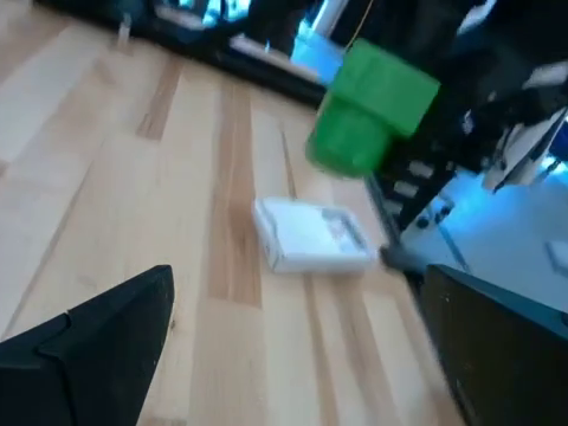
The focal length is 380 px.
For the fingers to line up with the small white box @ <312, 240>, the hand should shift 22mm to the right.
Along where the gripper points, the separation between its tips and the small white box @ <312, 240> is 172mm.
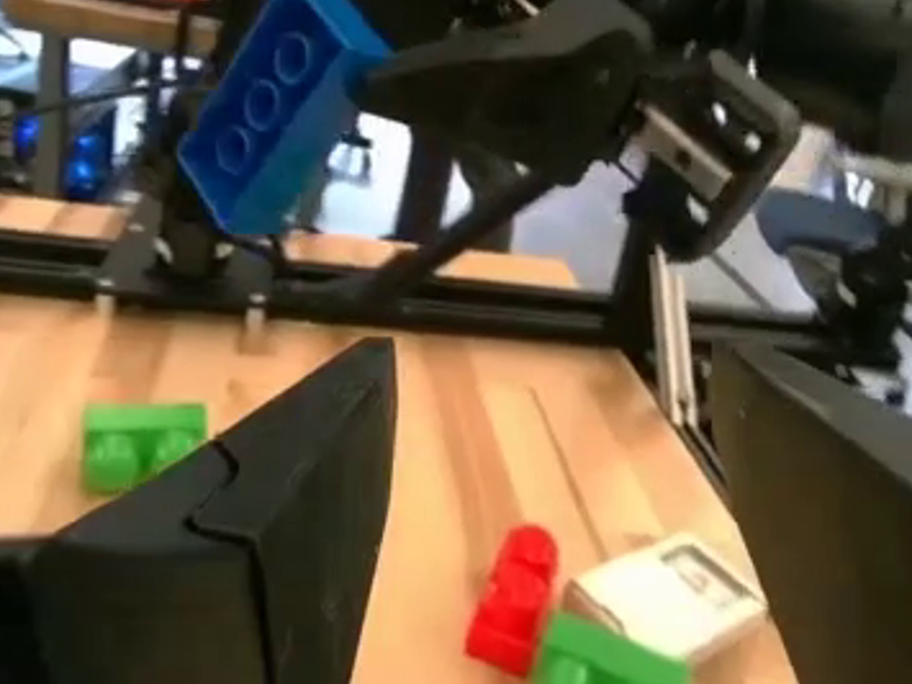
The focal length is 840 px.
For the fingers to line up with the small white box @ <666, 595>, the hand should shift 78mm to the right.
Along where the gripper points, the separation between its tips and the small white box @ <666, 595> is 234mm.
